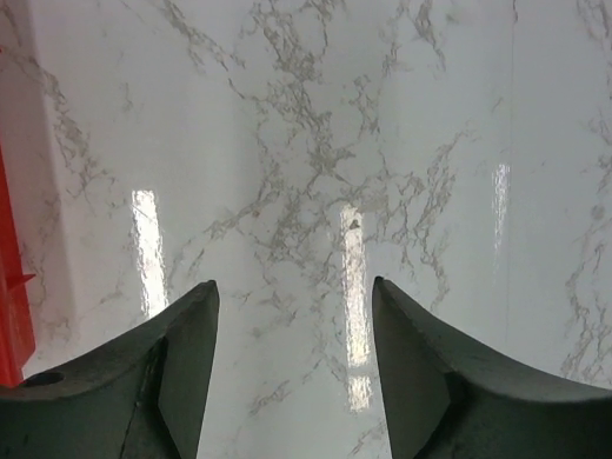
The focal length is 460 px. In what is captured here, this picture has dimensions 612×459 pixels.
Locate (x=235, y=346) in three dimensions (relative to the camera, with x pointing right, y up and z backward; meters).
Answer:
(-0.053, -0.088, -0.345)

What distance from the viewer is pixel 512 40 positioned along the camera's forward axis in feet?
1.15

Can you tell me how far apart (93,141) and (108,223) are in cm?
5.6

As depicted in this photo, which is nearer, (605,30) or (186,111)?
(186,111)

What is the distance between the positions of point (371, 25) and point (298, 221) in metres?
0.15

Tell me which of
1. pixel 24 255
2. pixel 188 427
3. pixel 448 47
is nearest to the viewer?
pixel 188 427

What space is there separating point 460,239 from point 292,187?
0.14 metres

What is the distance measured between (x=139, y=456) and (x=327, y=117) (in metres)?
0.29

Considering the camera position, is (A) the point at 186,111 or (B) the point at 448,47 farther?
(B) the point at 448,47

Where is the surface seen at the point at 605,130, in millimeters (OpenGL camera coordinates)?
(242, 80, -374)

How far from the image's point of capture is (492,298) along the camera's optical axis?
37.7 centimetres

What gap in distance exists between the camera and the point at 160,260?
32.7 centimetres

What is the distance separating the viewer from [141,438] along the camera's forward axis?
3.10 inches

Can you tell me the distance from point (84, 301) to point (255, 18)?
231 mm

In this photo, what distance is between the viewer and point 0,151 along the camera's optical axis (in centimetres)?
29.8

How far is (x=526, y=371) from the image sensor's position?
0.08 metres

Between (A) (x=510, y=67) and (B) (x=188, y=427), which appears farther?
(A) (x=510, y=67)

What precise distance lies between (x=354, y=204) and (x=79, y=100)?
7.99 inches

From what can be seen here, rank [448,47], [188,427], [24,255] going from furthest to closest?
[448,47], [24,255], [188,427]

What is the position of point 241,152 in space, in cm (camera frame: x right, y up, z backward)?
(-4.5, 5.4, -32.6)

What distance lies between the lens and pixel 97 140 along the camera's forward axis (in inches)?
12.15

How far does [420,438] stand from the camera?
0.09 m

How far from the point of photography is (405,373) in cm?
10.7
